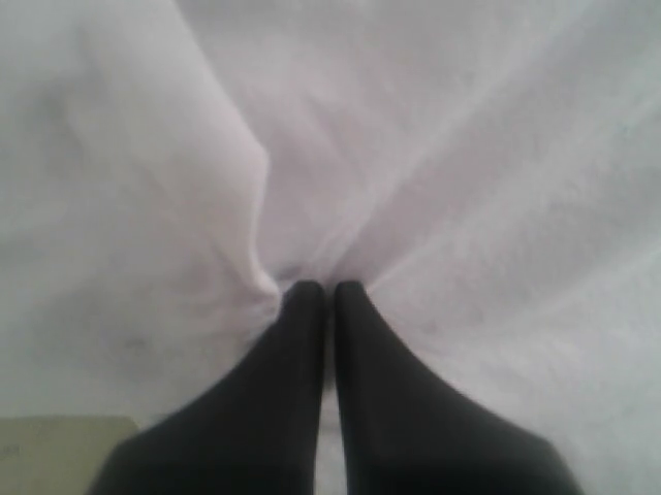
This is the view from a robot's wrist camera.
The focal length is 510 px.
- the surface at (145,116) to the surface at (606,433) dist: 0.153 meters
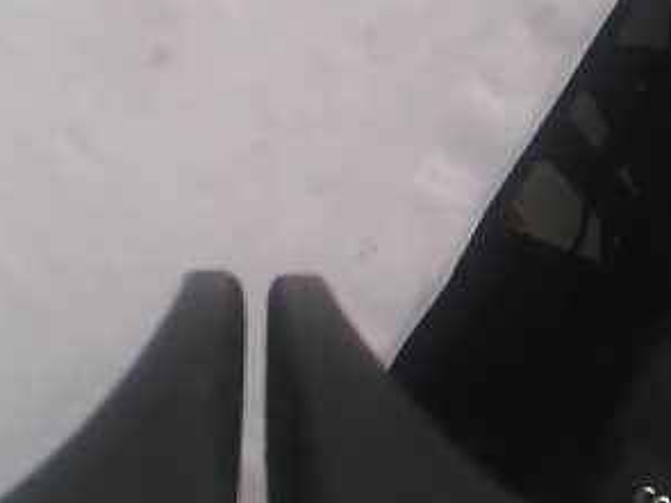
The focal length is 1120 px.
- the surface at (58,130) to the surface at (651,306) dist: 0.253 meters
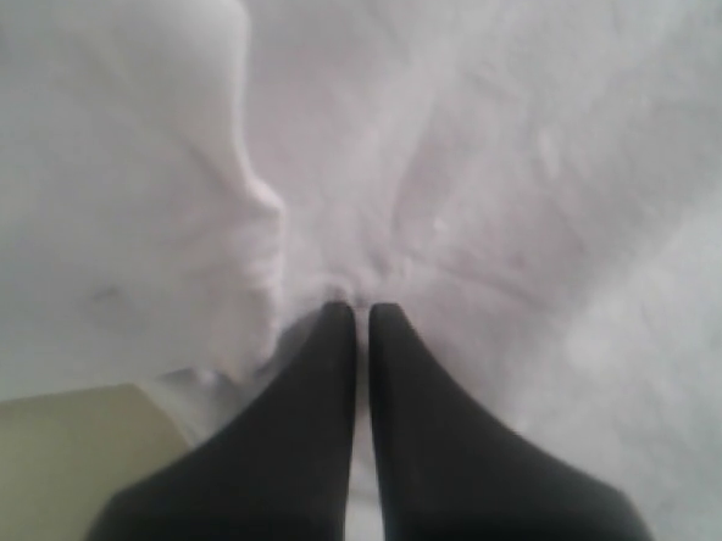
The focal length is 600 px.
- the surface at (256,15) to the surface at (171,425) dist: 0.087 meters
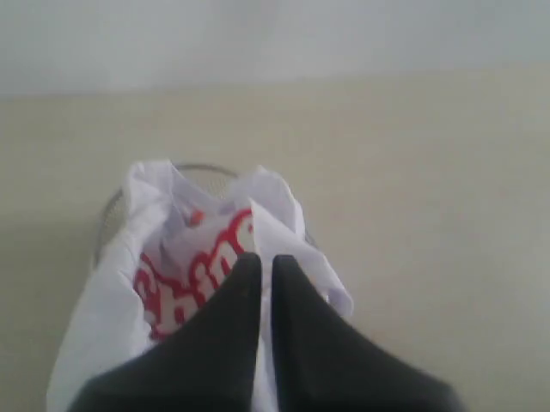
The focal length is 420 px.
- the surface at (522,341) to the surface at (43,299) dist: 0.516 meters
